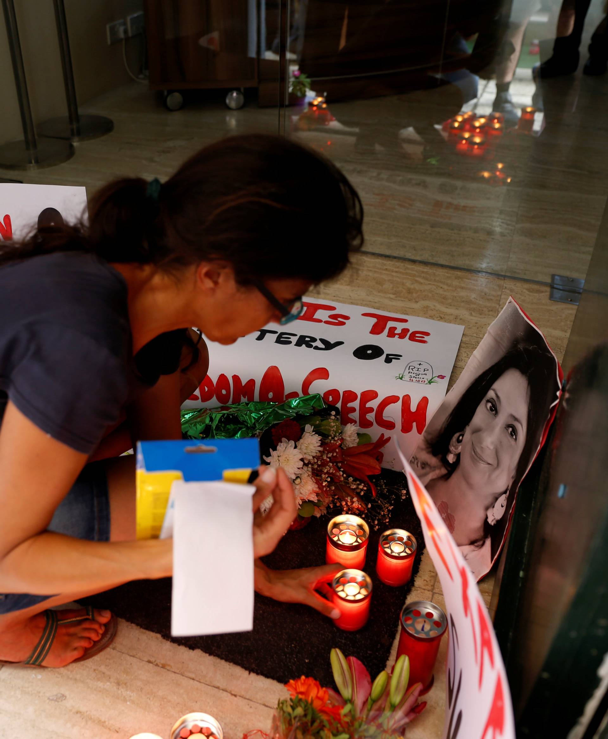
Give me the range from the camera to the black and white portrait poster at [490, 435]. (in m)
Close to 1.87 m.
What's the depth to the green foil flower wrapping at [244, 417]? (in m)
It's 2.06 m away.
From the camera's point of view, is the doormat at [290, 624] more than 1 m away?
yes
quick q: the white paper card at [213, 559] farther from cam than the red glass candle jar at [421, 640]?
no
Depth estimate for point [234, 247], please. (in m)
Approximately 1.41 m.
